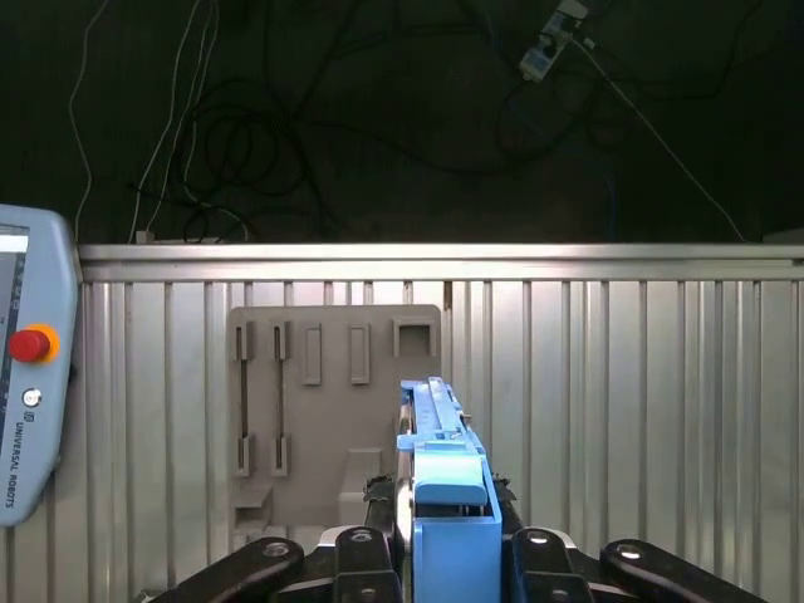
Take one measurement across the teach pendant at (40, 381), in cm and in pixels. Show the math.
Real size ~ 26.5 cm
Endpoints: (40, 209), (40, 495)
Apparent size = 495 - 209 = 286 px
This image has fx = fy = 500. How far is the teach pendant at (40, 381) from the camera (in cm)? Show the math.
Depth = focal length * real size / apparent size = 500 * 26.5 / 286 = 46.3 cm
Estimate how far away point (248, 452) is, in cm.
46.1
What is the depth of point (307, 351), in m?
0.477
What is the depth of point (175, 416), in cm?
49.1
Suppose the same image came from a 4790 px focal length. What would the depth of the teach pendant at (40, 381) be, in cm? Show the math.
Depth = focal length * real size / apparent size = 4790 * 26.5 / 286 = 443.8 cm
